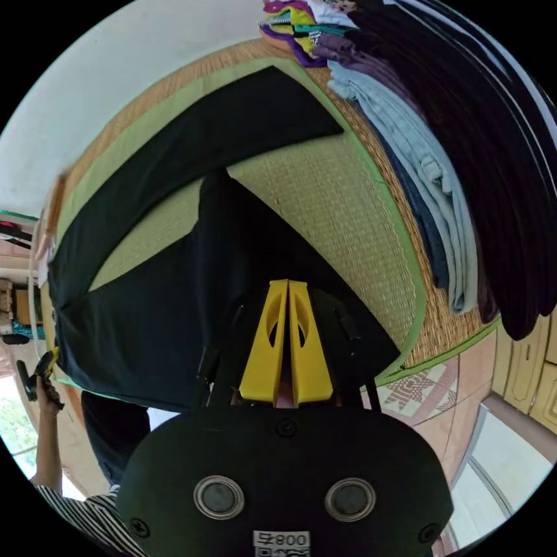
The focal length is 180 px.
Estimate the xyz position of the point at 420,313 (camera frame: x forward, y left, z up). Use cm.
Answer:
(17.1, -17.0, -3.9)

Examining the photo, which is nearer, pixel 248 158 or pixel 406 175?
pixel 406 175

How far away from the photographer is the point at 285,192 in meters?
0.22

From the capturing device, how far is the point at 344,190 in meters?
0.20

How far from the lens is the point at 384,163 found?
0.20 m

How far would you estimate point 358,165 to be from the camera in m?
0.20

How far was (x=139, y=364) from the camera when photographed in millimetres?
240

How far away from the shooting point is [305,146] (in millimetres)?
217

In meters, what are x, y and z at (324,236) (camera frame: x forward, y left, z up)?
(0.202, -0.052, 0.049)

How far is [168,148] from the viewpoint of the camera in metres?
0.27

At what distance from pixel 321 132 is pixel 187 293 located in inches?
11.74

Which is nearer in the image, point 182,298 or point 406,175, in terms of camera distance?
point 406,175

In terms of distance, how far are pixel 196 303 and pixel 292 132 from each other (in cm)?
28.2

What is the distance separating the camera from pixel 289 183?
0.22m

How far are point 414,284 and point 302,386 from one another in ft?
0.64

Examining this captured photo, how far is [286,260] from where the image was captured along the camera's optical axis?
0.660 ft

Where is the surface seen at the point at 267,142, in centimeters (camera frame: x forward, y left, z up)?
(22.8, 1.8, 20.3)

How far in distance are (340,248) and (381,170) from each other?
13.5 centimetres

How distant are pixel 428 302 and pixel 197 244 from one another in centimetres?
31.1

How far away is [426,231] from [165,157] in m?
0.45
